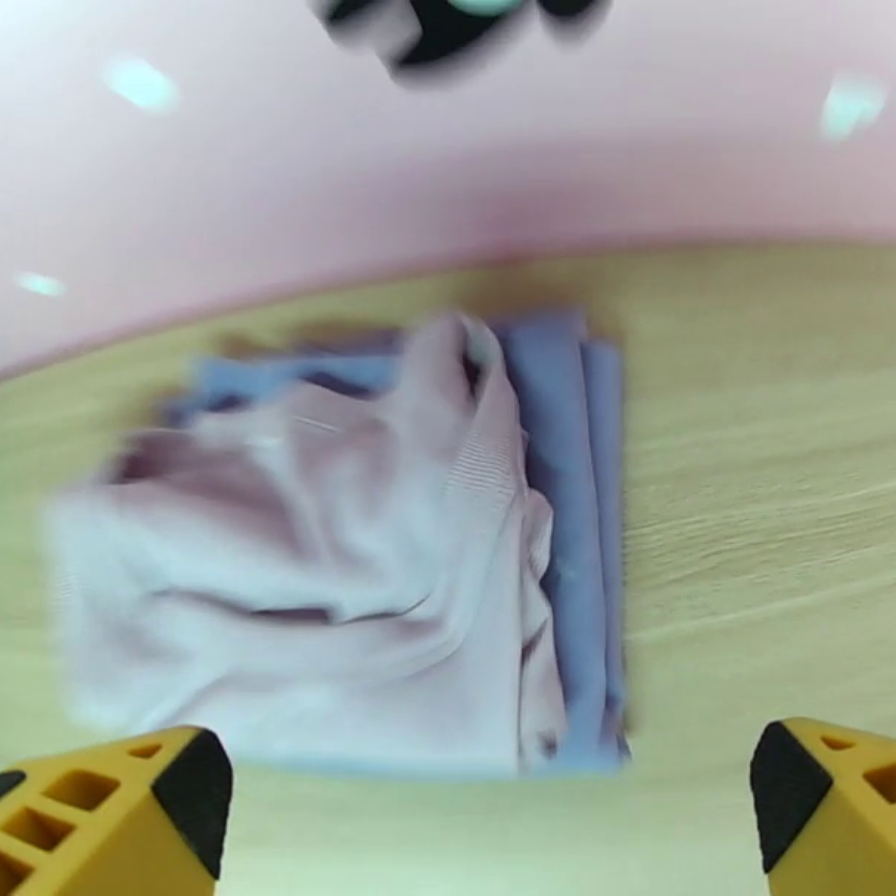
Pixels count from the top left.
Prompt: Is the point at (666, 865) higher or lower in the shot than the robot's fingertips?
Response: lower

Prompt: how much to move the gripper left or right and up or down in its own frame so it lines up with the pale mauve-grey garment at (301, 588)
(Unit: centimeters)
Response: left 7.3, down 6.4

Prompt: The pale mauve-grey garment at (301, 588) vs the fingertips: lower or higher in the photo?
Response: higher

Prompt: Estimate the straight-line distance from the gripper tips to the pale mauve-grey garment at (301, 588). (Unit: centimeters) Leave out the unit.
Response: 15.9

